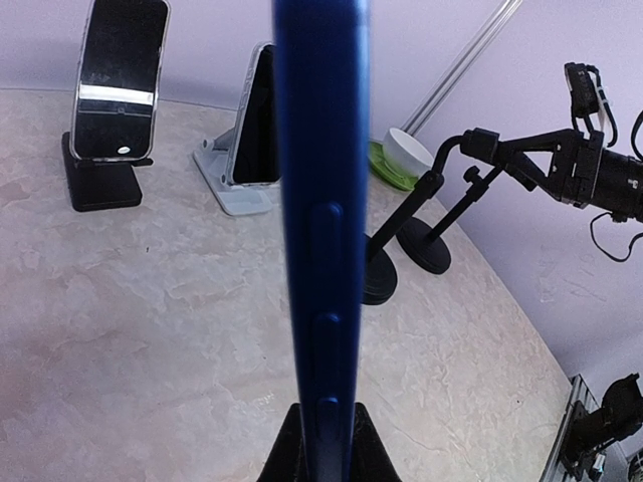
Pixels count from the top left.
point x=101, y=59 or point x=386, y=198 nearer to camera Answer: Point x=101, y=59.
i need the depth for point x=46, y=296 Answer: 8.0 inches.
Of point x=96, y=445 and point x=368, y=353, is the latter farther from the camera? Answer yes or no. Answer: Yes.
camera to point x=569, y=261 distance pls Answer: 25.2 inches.
